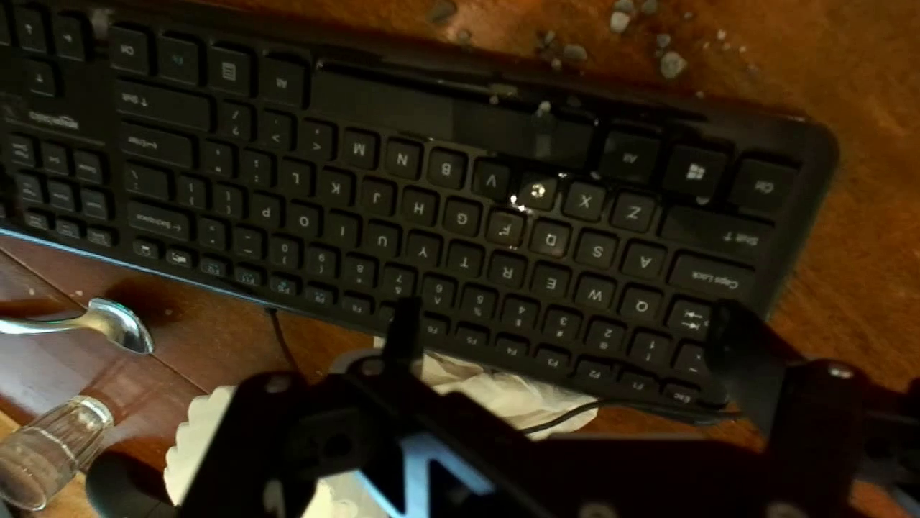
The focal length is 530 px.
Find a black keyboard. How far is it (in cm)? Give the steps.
Position in the image: (318, 170)
Edge pixels: (366, 331), (425, 48)
Span in pixels = sqrt((425 - 366)^2 + (331 - 48)^2) = 289 px
Real span: about 13.2 cm
Distance from the camera = focal length * real span / span in pixels = 530 * 13.2 / 289 = 24.2 cm
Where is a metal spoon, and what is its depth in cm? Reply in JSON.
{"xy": [106, 317], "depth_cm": 31.4}
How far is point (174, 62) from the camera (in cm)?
22.1
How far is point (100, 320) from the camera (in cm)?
31.8
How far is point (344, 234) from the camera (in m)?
0.236
